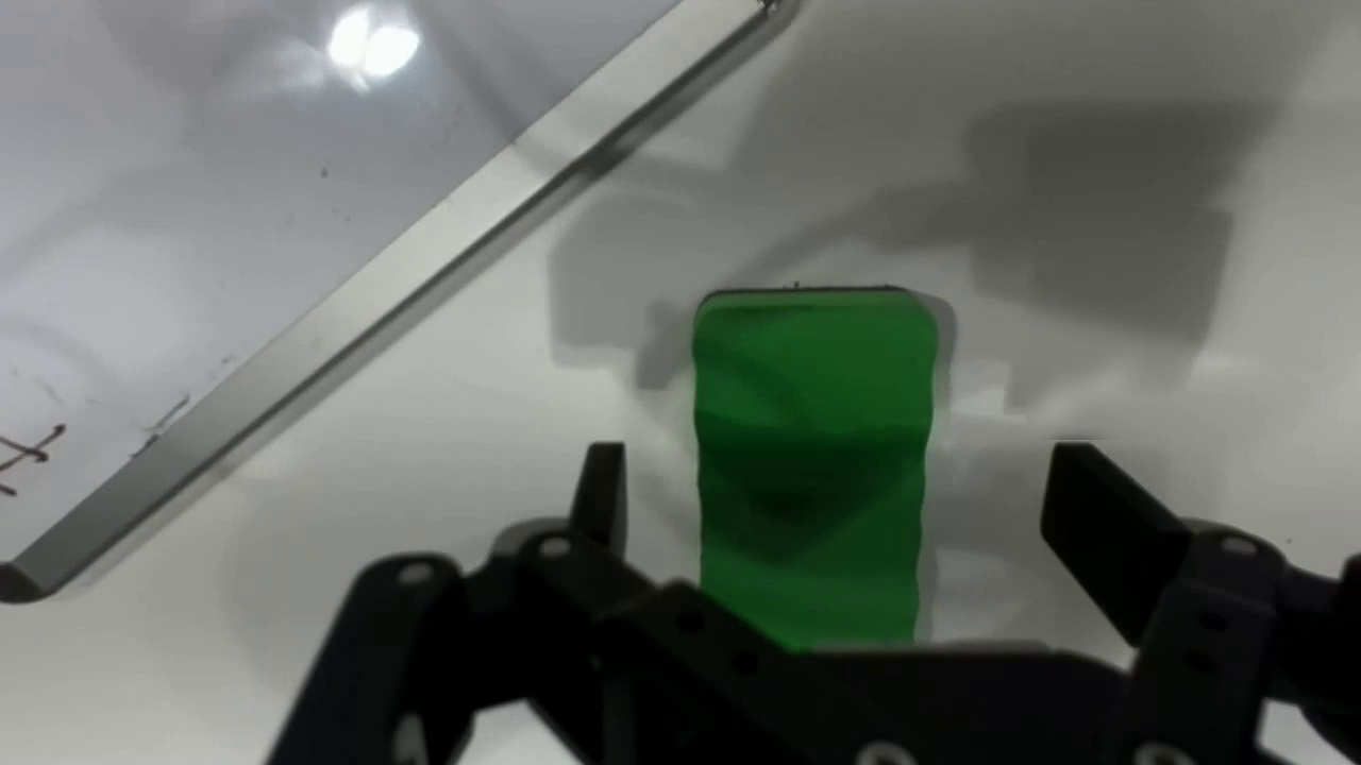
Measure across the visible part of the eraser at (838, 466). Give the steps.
Physical size ≈ 5.3 cm
Opposite edges: (696, 465), (926, 468)
Apparent size = sqrt((926 - 696)^2 + (468 - 465)^2) = 230 px
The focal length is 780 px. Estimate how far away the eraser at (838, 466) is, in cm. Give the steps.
Distance = focal length * physical size / apparent size = 780 * 5.3 / 230 = 18.0 cm
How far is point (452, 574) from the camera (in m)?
0.108
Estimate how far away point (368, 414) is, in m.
0.209
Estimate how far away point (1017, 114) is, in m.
0.175
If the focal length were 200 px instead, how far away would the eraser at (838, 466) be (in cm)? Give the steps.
Distance = focal length * physical size / apparent size = 200 * 5.3 / 230 = 4.6 cm
